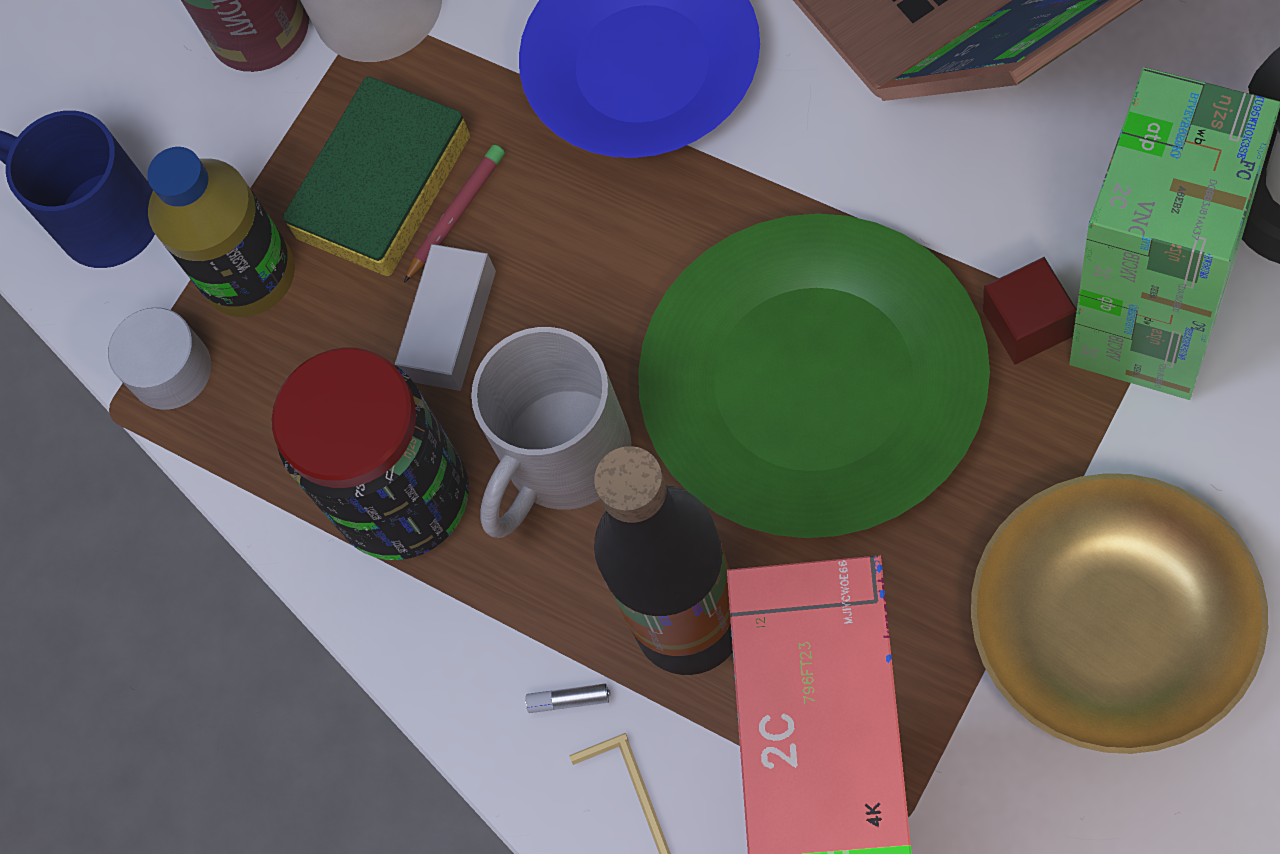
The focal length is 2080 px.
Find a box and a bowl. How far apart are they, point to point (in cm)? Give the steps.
Box: at (446, 316), depth ≈ 119.0 cm
Bowl: at (1119, 613), depth ≈ 109.7 cm
Offset across the image ≈ 39.7 cm
Depth offset = 119.0 - 109.7 = 9.3 cm
Straight-line distance = sqrt(offset across the image^2 + depth offset^2) = sqrt(39.7^2 + 9.3^2) = 40.8 cm
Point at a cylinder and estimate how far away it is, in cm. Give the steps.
Location: (159, 358)
Edge pixels: (124, 319), (195, 397)
Size in pixels = sqrt((195 - 124)^2 + (397 - 319)^2) = 105 px
Physical size ≈ 6.1 cm
Distance = focal length * physical size / size in pixels = 2080 * 6.1 / 105 = 120.8 cm
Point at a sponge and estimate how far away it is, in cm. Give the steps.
Location: (377, 175)
Edge pixels: (332, 253), (421, 96)
Size in pixels = sqrt((421 - 332)^2 + (253 - 96)^2) = 180 px
Physical size ≈ 10.9 cm
Distance = focal length * physical size / size in pixels = 2080 * 10.9 / 180 = 126.0 cm
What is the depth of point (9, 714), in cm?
212.0
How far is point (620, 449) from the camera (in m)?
0.924
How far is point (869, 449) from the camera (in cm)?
114.9
